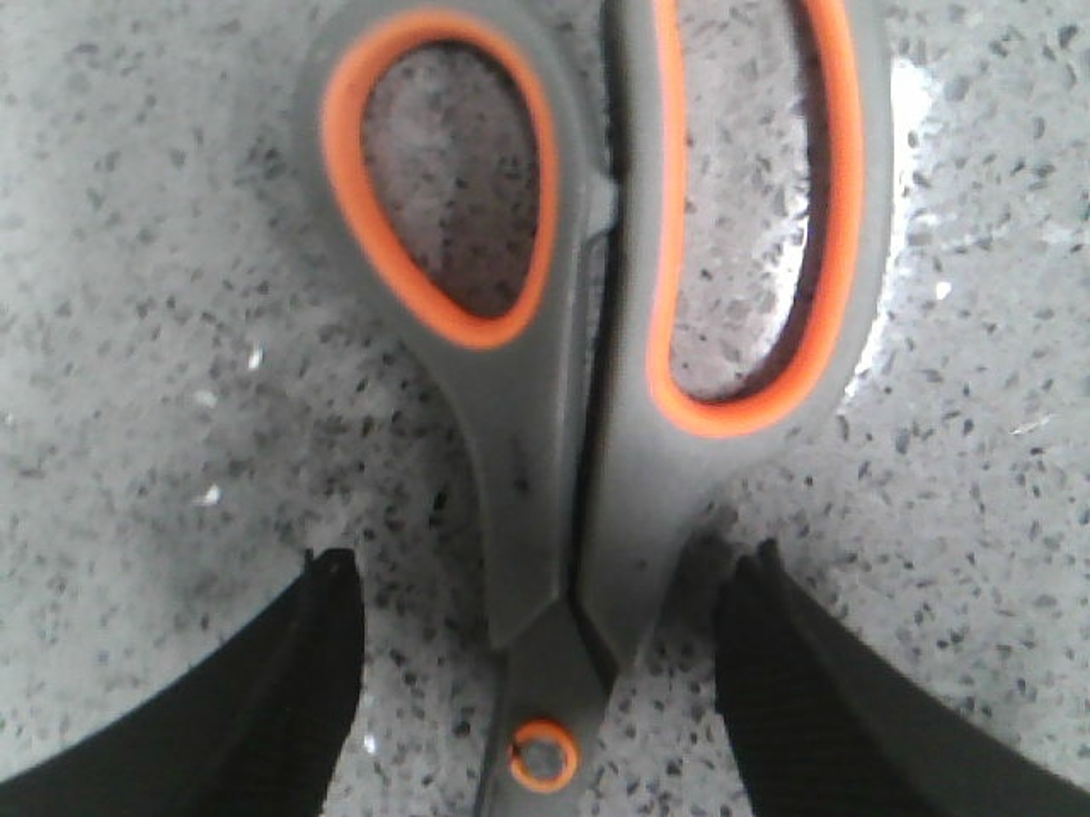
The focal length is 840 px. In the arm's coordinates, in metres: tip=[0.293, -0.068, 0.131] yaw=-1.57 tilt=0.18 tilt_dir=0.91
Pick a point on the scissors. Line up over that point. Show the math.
Scissors: pixel (591, 494)
Where the gripper would land: (548, 594)
Gap right in the image ≈ 0.006 m
Gap up in the image ≈ 0.016 m
Image right, in the arm's axes = (cos(yaw), sin(yaw)) = (cos(-1.57), sin(-1.57)) = (0.001, -1.000)
Image up, in the arm's axes = (-sin(yaw), cos(yaw)) = (1.000, 0.001)
Move = gap right * image right + gap up * image up = 0.006 * (0.001, -1.000) + 0.016 * (1.000, 0.001) = (0.016, -0.006) m
New position = tip + move = (0.293, -0.068) + (0.016, -0.006) = (0.309, -0.074) m
Distance to move = sqrt(0.016^2 + (-0.006)^2) = 0.017 m
Already lined up (within 0.02 m)? 0.017 < 0.02, so yes
